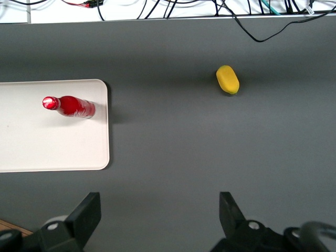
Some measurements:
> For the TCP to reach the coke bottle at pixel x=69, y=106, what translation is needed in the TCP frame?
22.7 centimetres to the left, 5.9 centimetres up, 32.2 centimetres forward
